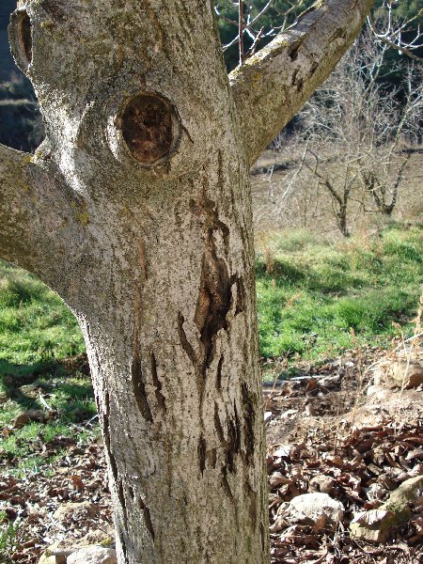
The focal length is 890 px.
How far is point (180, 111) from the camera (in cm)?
132.2
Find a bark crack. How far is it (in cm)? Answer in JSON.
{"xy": [139, 385], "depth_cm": 142.2}
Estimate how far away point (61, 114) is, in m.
1.38
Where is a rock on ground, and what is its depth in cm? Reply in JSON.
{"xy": [315, 510], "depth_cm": 224.3}
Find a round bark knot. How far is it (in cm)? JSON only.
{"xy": [149, 128], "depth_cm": 132.8}
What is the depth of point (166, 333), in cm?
140.2
